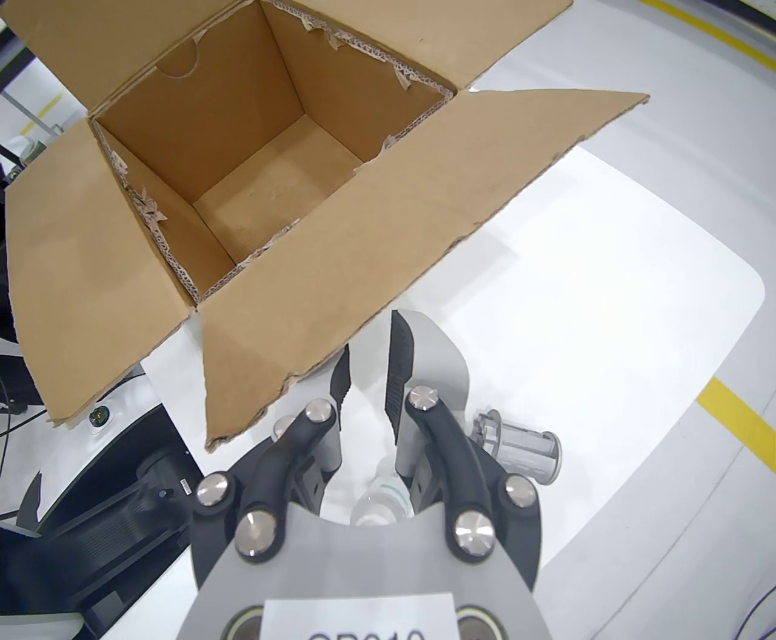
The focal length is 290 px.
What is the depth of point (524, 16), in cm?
20.2
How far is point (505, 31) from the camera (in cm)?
20.2
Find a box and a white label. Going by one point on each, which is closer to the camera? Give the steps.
Box: at (265, 167), depth ≈ 42.0 cm
White label: at (397, 616), depth ≈ 4.9 cm
Depths: 4.9 < 42.0
Answer: white label
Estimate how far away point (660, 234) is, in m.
0.299
